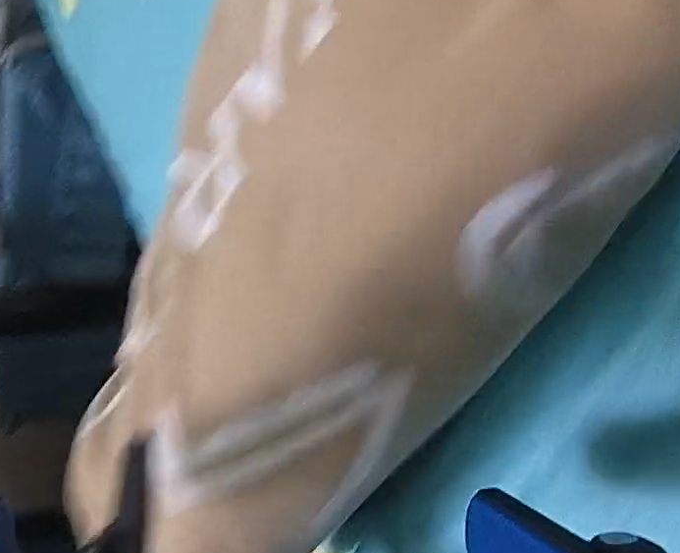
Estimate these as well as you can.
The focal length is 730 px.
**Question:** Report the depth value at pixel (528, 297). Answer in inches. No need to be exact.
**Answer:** 6

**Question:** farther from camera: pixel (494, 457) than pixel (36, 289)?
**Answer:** nope

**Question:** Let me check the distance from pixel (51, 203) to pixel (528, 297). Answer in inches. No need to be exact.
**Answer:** 40

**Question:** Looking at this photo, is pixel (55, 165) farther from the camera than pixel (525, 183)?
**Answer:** yep

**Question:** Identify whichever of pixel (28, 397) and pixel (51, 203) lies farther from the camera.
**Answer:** pixel (28, 397)

